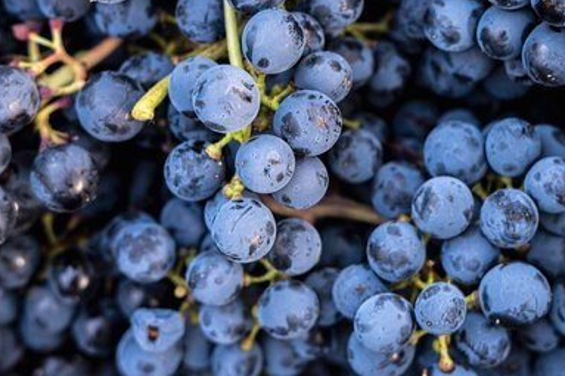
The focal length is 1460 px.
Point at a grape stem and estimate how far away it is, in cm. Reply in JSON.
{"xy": [329, 210], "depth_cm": 30.5}
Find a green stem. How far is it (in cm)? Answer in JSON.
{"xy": [230, 22], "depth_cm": 27.9}
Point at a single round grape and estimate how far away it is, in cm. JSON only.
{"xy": [2, 99], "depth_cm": 28.0}
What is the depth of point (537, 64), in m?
0.279
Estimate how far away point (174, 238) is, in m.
0.300
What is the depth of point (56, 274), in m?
0.306
